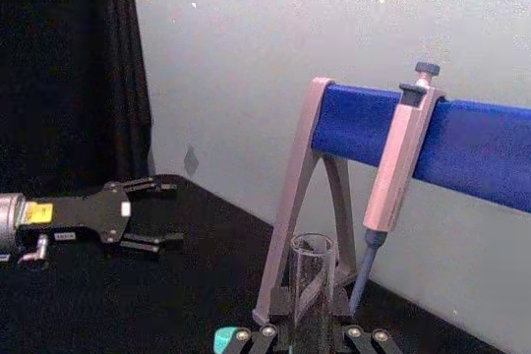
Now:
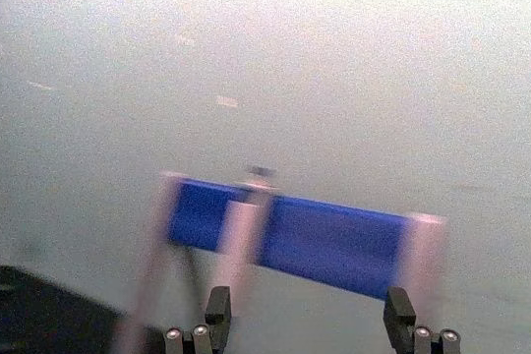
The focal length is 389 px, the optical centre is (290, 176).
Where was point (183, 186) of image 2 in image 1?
[328, 91]
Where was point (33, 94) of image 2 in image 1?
[183, 11]
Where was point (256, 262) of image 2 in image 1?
[410, 174]
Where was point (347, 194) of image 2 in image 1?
[527, 101]
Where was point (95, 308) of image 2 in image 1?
[243, 214]
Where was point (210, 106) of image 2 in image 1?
[357, 3]
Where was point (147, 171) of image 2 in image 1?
[288, 82]
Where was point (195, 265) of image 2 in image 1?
[337, 177]
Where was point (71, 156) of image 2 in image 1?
[218, 71]
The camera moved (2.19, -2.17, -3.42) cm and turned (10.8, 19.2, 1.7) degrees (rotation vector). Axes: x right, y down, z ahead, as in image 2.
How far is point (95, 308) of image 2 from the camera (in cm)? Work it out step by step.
Same point in image 1: (243, 214)
Lens distortion: small
Without the rotation = (243, 214) rotated by (-10.8, -19.2, -1.7) degrees = (97, 303)
Shift in y = 303 − 308 = -5 px, too small to triangulate
Depth ≈ 66.2 cm
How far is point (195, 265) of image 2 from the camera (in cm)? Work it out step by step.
Same point in image 1: (337, 177)
Lens distortion: small
Without the rotation = (337, 177) rotated by (-10.8, -19.2, -1.7) degrees = (206, 253)
Shift in y = 253 − 265 = -12 px
Pixels from centre = 253 − 176 = 77 px
Depth = (focal length × move down − pixels from centre × move ahead) ÷ shift = (389 × (-2.17) − 77 × (-3.42)) ÷ (-12) = (-844.13 − (-263.34)) ÷ (-12) = -580.79 ÷ (-12) = 48.4 cm
